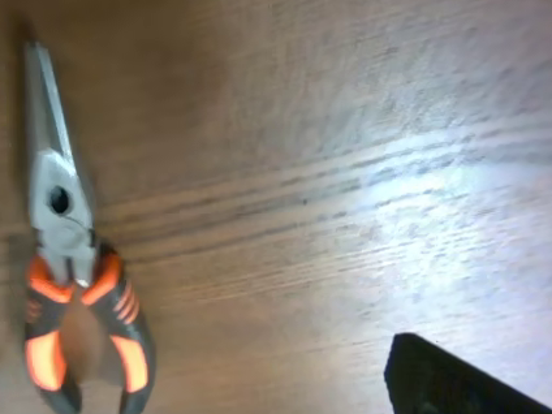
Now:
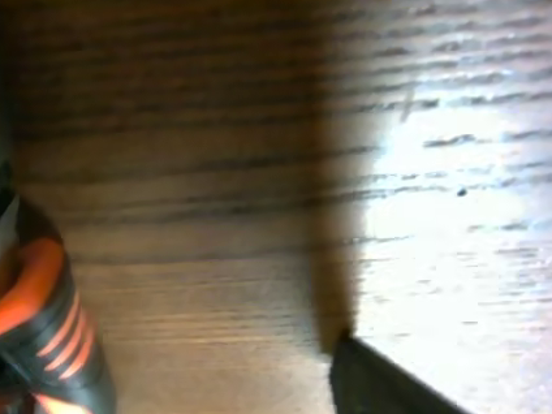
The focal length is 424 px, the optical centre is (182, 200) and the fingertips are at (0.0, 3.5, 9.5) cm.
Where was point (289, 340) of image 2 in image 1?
[248, 294]
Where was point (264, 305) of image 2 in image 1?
[231, 275]
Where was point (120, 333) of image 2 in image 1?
[153, 303]
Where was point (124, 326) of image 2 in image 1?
[155, 298]
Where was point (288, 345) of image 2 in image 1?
[249, 297]
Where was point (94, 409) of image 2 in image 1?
[142, 343]
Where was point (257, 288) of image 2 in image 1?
[225, 266]
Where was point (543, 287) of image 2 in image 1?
[368, 244]
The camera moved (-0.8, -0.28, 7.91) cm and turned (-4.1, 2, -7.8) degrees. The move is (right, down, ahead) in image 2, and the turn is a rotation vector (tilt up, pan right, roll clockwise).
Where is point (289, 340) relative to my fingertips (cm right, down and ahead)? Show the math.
Same point in image 1: (248, 294)
Lens distortion: small
Without the rotation = (248, 294) rotated by (4.1, -2, 7.8) degrees = (221, 269)
Parallax in y = 269 - 340 = -71 px
Pixels from centre = 269 - 200 = 69 px
Depth = (focal length * move down - pixels from centre * move ahead) / parallax = (424 * (-0.28) - 69 * 7.91) / (-71) = (-118.72 - 545.79) / (-71) = -664.51 / (-71) = 9.4 cm
Right of the camera = (x - centre x) * depth / focal length = (289 - 182) * 9.4 / 424 = 2.4 cm
Down from the camera = (y - centre y) * depth / focal length = (340 - 200) * 9.4 / 424 = 3.1 cm
Offset = (right, down, depth) - fingertips = (2.4, 3.1, 9.4) - (0.0, 3.5, 9.5) = (2.4, -0.4, -0.1) cm
Between the fingers? maybe
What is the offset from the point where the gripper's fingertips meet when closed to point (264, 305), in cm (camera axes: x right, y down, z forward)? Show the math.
Same point in image 1: (231, 275)
Lens distortion: small
Without the rotation = (231, 275) rotated by (4.1, -2, 7.8) degrees = (207, 249)
Parallax in x = 207 - 264 = -57 px
Pixels from centre = 207 - 182 = 25 px
Depth = (focal length * move right - pixels from centre * move ahead) / parallax = (424 * (-0.8) - 25 * 7.91) / (-57) = (-339.2 - 197.75) / (-57) = -536.95 / (-57) = 9.4 cm
Right of the camera = (x - centre x) * depth / focal length = (264 - 182) * 9.4 / 424 = 1.8 cm
Down from the camera = (y - centre y) * depth / focal length = (305 - 200) * 9.4 / 424 = 2.3 cm
Offset = (right, down, depth) - fingertips = (1.8, 2.3, 9.4) - (0.0, 3.5, 9.5) = (1.8, -1.2, -0.1) cm
Between the fingers? maybe
